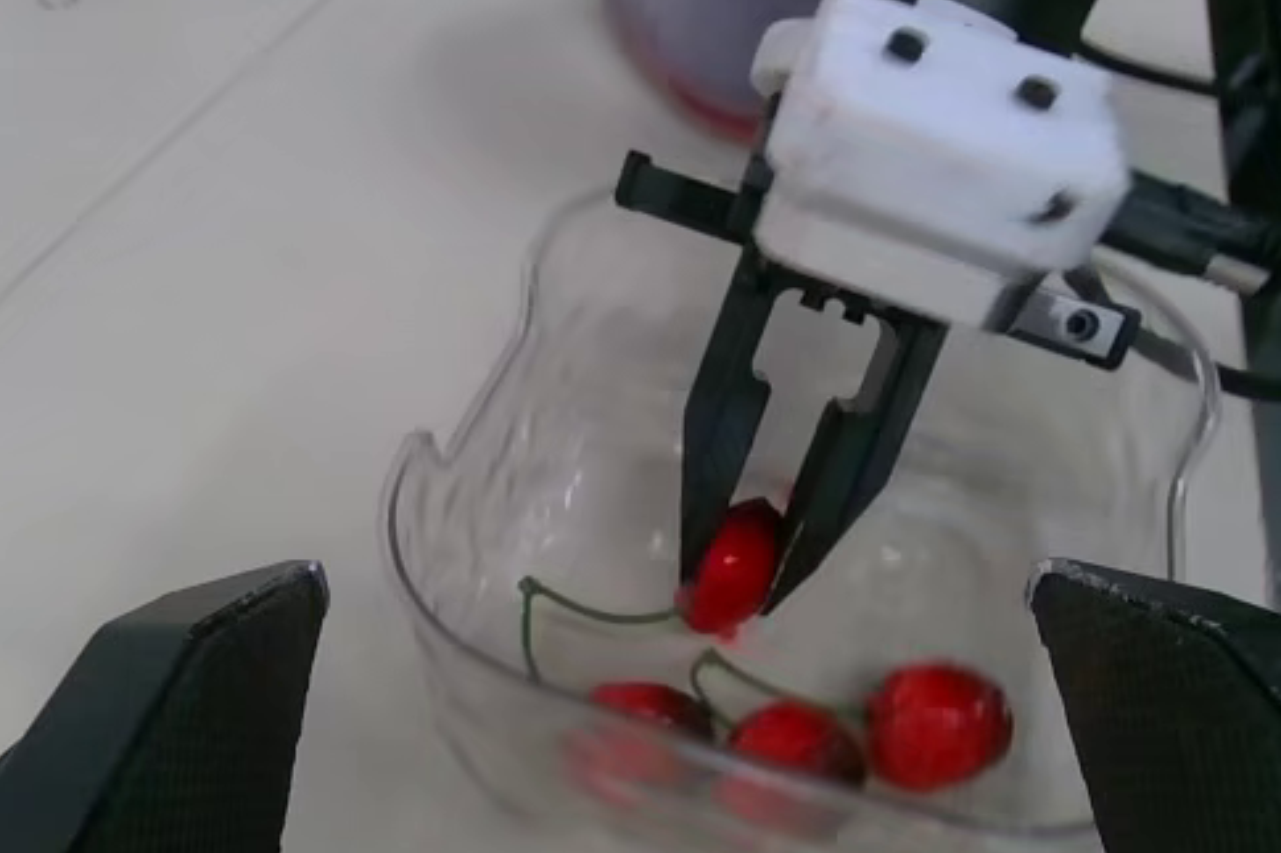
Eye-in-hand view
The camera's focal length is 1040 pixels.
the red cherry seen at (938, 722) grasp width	0.030 m
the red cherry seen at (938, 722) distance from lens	0.218 m
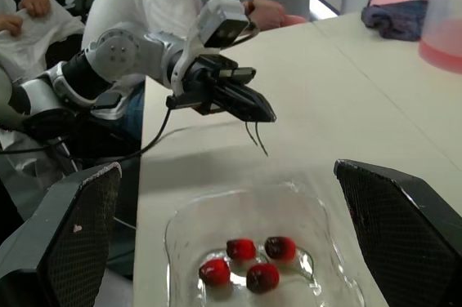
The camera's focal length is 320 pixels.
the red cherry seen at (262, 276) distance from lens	0.303 m
